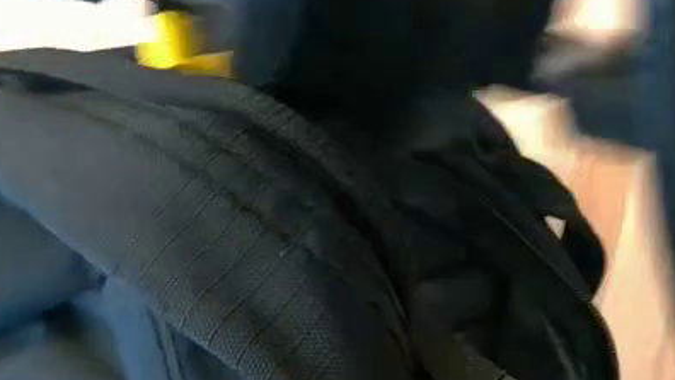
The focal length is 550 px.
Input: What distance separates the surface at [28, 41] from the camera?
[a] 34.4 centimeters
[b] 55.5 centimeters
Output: [a]
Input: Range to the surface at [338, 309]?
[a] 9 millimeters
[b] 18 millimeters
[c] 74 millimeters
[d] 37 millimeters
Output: [c]
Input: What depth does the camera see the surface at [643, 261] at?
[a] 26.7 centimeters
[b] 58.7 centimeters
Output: [a]
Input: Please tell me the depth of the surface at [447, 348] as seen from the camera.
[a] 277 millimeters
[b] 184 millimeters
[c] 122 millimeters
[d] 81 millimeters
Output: [d]
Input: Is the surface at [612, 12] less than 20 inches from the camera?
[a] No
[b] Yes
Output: [b]
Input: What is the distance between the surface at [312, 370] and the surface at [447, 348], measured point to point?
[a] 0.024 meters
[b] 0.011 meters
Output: [a]
